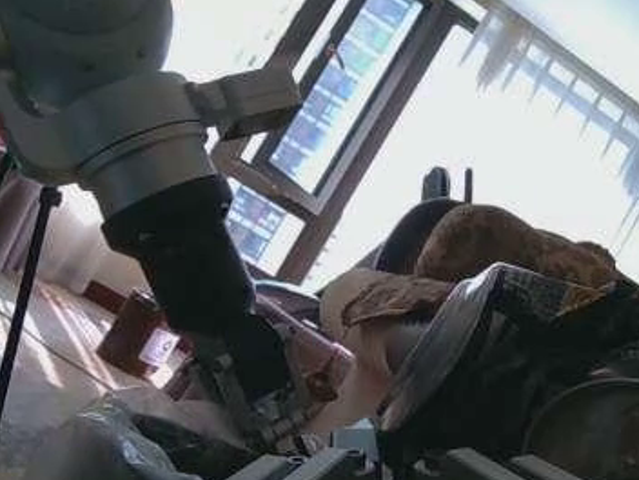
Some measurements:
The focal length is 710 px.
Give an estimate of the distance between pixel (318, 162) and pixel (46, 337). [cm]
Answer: approximately 188 cm
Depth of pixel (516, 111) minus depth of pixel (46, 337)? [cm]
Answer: approximately 146 cm
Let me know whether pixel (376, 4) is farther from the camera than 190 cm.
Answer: yes
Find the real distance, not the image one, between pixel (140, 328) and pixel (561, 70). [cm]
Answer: approximately 261 cm
